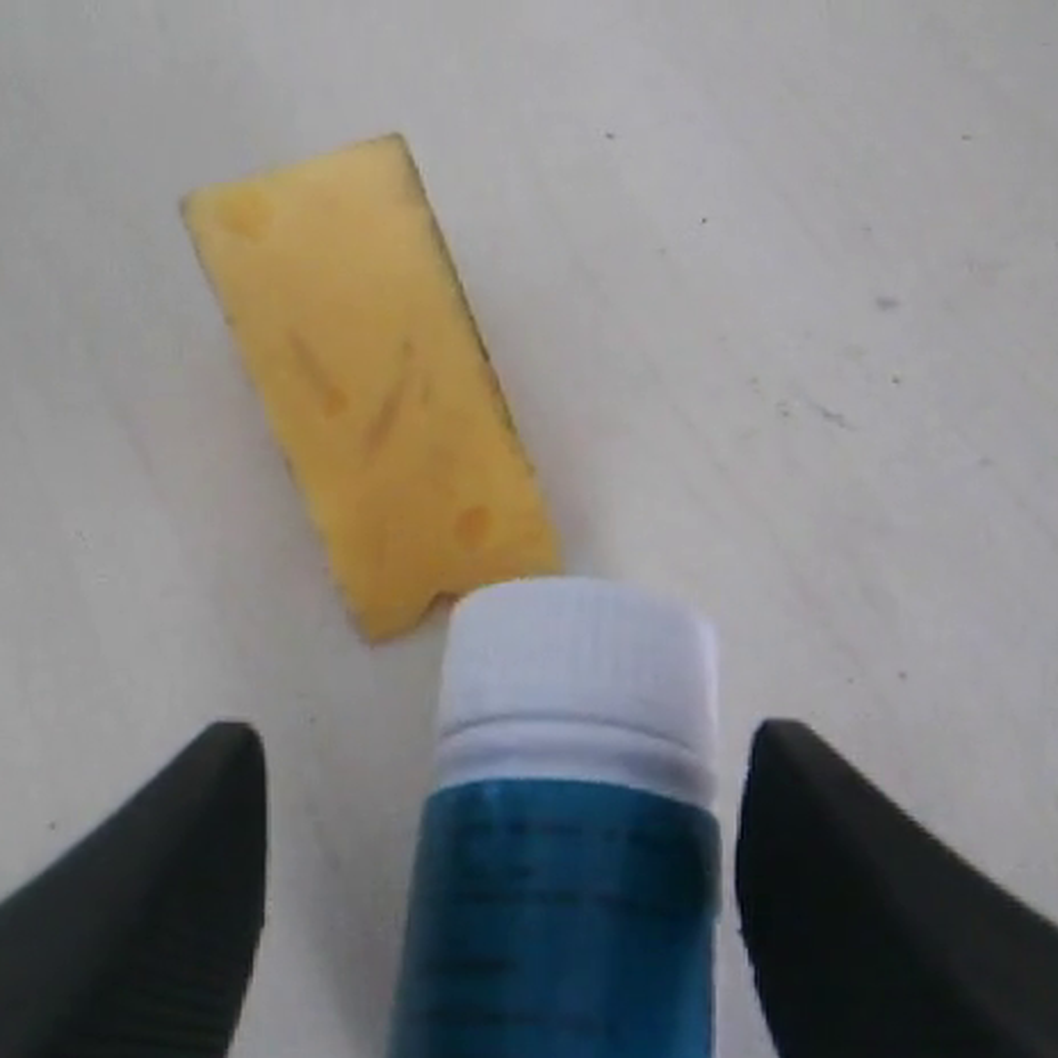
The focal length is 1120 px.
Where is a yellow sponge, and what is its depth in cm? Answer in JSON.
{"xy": [324, 256], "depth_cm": 16.2}
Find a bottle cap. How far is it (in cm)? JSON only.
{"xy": [543, 639], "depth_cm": 12.0}
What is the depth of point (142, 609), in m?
0.177
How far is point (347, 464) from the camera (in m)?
0.166
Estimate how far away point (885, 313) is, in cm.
20.8
